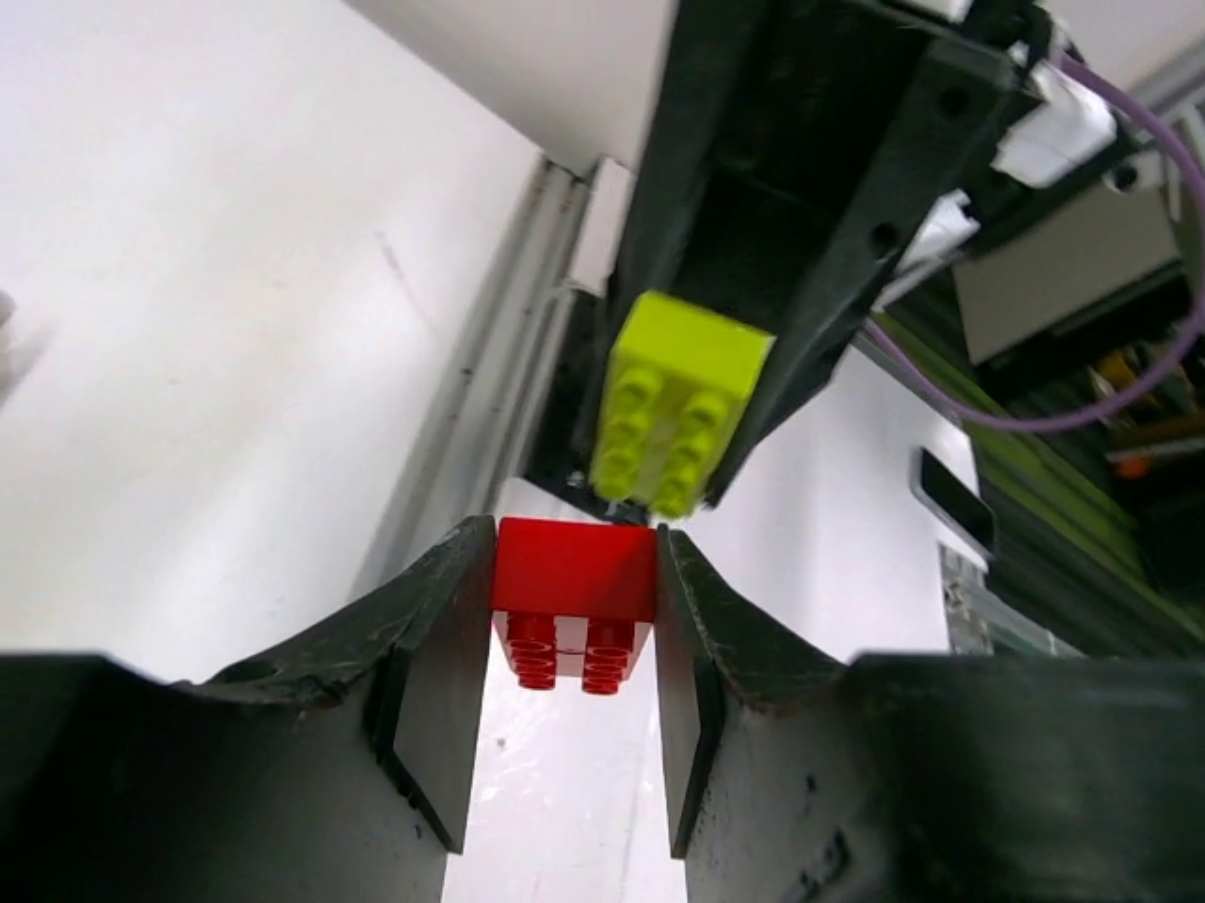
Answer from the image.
Input: Suppose the image is a map with north at the bottom. Is the red lego at (x=575, y=584) north of the yellow-green lego at (x=684, y=367)?
[1] no
[2] yes
Output: [2] yes
Input: A graduated filter darkens the photo progressively toward its top edge. Which of the yellow-green lego at (x=684, y=367) or the red lego at (x=575, y=584) gets darkened more?
[1] the red lego
[2] the yellow-green lego
Output: [2] the yellow-green lego
